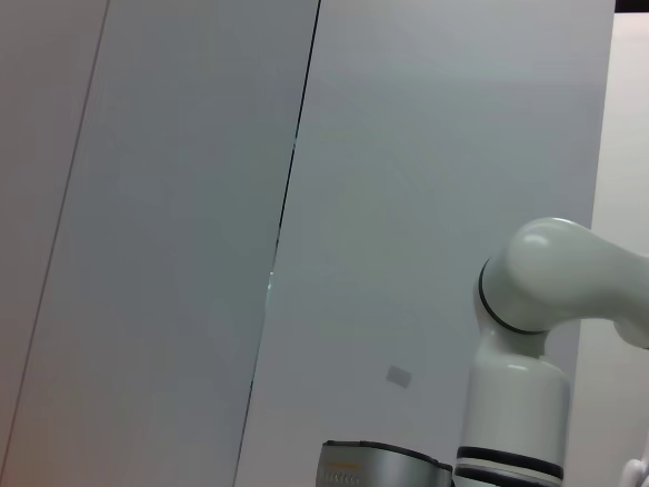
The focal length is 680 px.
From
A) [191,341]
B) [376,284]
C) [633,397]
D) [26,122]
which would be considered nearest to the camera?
[26,122]

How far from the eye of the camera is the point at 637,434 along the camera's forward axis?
2.376 metres

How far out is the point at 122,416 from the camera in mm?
657

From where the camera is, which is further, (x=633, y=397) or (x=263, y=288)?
(x=633, y=397)

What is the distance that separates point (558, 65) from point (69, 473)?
0.721 metres

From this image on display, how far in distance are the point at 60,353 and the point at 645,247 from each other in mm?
2397

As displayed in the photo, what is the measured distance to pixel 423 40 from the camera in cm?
92.0

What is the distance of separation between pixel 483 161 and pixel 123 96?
18.02 inches

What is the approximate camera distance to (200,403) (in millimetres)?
785

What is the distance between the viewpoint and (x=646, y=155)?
8.505 feet

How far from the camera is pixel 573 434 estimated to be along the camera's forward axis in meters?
2.449

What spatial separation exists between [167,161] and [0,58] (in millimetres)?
210

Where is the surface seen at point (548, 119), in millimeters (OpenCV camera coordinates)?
(277, -154, 853)

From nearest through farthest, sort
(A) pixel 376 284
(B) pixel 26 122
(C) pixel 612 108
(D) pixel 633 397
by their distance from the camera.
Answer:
(B) pixel 26 122 → (A) pixel 376 284 → (D) pixel 633 397 → (C) pixel 612 108

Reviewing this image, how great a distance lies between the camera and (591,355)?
2.486m

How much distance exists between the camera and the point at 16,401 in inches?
21.04

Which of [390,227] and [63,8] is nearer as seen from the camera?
[63,8]

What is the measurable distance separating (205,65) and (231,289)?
26.6 cm

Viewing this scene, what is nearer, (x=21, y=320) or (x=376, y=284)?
(x=21, y=320)

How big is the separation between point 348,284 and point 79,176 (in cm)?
40.7

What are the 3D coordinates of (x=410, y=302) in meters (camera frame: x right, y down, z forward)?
(0.109, 0.076, 0.859)

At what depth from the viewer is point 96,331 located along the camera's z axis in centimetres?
61.1

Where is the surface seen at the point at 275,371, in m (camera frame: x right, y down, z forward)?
(-0.065, 0.170, 0.892)
